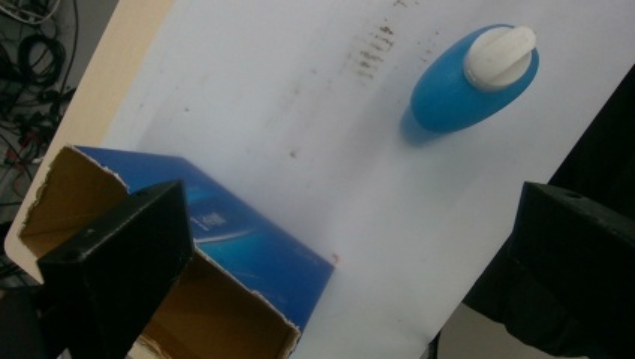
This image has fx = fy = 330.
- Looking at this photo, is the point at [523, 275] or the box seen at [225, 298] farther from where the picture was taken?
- the point at [523, 275]
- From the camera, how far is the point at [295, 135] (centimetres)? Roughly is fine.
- 40 cm
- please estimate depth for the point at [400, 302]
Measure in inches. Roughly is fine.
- 15 in
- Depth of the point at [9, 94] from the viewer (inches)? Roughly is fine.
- 50 in
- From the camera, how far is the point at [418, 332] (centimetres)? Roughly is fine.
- 38 cm
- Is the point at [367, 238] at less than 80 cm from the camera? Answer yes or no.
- yes
